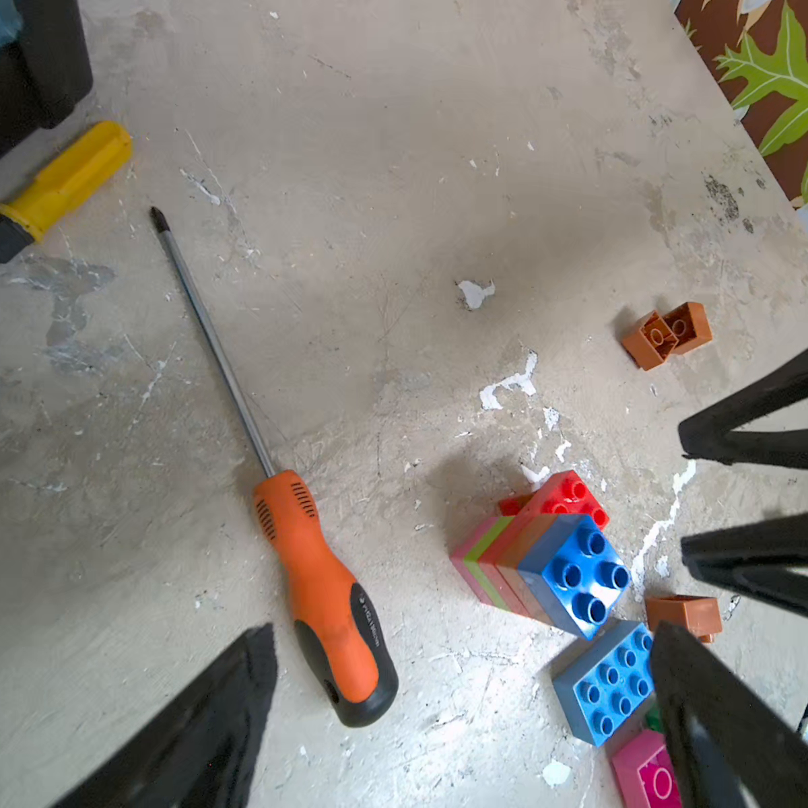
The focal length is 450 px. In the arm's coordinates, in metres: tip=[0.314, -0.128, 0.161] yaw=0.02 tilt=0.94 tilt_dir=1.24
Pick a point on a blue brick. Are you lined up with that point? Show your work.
Blue brick: at (576, 574)
Where the gripper would land if lowered vertically: (355, 624)
Gap right in the image: about 0.069 m
Gap up in the image: about 0.018 m
Image right, in the arm's axes = (cos(yaw), sin(yaw)) = (cos(0.02), sin(0.02)) = (1.000, 0.020)
Image up, in the arm's axes = (-sin(yaw), cos(yaw)) = (-0.020, 1.000)
Move = gap right * image right + gap up * image up = 0.069 * (1.000, 0.020) + 0.018 * (-0.020, 1.000) = (0.069, 0.019) m
New position = tip + move = (0.314, -0.128) + (0.069, 0.019) = (0.383, -0.109) m
Length of the move = sqrt(0.069^2 + 0.019^2) = 0.072 m
Lined up (within 0.02 m)? 0.072 >= 0.02, so no
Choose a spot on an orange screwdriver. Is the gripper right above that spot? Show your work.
Orange screwdriver: at (337, 627)
Where the gripper would land if lowered vertically: (355, 624)
Gap right in the image: about -0.007 m
Gap up in the image: about -0.001 m
Image right, in the arm's axes = (cos(yaw), sin(yaw)) = (cos(0.02), sin(0.02)) = (1.000, 0.020)
Image up, in the arm's axes = (-sin(yaw), cos(yaw)) = (-0.020, 1.000)
Move = gap right * image right + gap up * image up = -0.007 * (1.000, 0.020) + (-0.001) * (-0.020, 1.000) = (-0.007, -0.001) m
New position = tip + move = (0.314, -0.128) + (-0.007, -0.001) = (0.307, -0.129) m
Length of the move = sqrt((-0.007)^2 + (-0.001)^2) = 0.007 m
Lined up (within 0.02 m)? 0.007 < 0.02, so yes
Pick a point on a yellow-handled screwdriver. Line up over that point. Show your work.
Yellow-handled screwdriver: at (68, 180)
Where the gripper would land if lowered vertically: (355, 624)
Gap right in the image: about -0.147 m
Gap up in the image: about 0.179 m
Image right, in the arm's axes = (cos(yaw), sin(yaw)) = (cos(0.02), sin(0.02)) = (1.000, 0.020)
Image up, in the arm's axes = (-sin(yaw), cos(yaw)) = (-0.020, 1.000)
Move = gap right * image right + gap up * image up = -0.147 * (1.000, 0.020) + 0.179 * (-0.020, 1.000) = (-0.151, 0.176) m
New position = tip + move = (0.314, -0.128) + (-0.151, 0.176) = (0.163, 0.048) m
Length of the move = sqrt((-0.151)^2 + 0.176^2) = 0.232 m
Lined up before moving (within 0.02 m)? 0.232 >= 0.02, so no
